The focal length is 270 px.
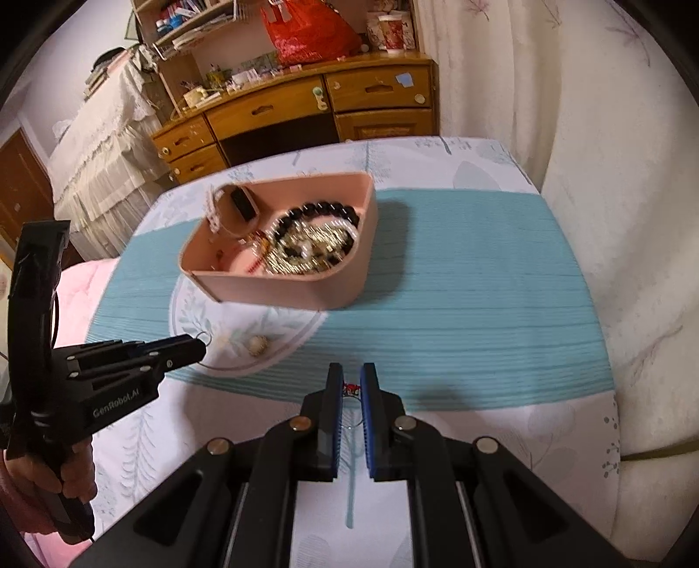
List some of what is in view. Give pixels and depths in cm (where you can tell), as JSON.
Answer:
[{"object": "red stone", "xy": [351, 388]}, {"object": "tabletop", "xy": [480, 315], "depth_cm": 18.7}]

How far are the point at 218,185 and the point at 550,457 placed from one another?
536mm

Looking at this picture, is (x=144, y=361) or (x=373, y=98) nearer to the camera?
(x=144, y=361)

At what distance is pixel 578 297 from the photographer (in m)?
0.173

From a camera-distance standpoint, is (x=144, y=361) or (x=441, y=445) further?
(x=144, y=361)

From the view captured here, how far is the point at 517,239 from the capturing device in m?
0.216

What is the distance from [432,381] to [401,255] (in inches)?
4.42

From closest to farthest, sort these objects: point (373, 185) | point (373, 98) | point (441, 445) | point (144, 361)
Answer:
1. point (441, 445)
2. point (144, 361)
3. point (373, 185)
4. point (373, 98)

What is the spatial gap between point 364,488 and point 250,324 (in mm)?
160

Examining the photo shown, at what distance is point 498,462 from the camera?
0.052 meters

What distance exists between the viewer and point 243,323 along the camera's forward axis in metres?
0.223

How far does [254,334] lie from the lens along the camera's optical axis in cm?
21.6

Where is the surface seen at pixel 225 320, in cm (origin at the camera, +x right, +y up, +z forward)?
(-11.5, -1.9, 22.9)

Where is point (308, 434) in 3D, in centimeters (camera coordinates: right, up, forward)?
(-1.2, -3.9, 7.0)

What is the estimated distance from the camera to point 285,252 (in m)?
0.233

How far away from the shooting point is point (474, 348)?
0.175 metres

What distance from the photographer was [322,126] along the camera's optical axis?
0.861 m
